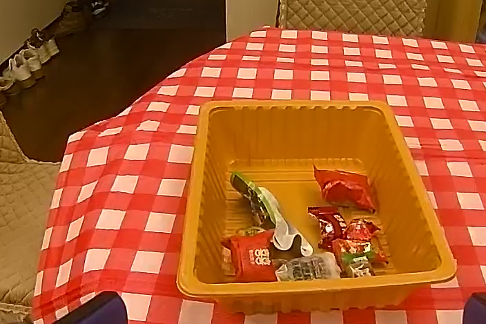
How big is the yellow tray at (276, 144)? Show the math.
Real size ≈ 21.9 cm
Opposite edges: (186, 206), (431, 206)
Apparent size = 431 − 186 = 245 px
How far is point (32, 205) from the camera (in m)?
1.037
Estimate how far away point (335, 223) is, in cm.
50.4
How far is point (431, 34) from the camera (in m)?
1.728
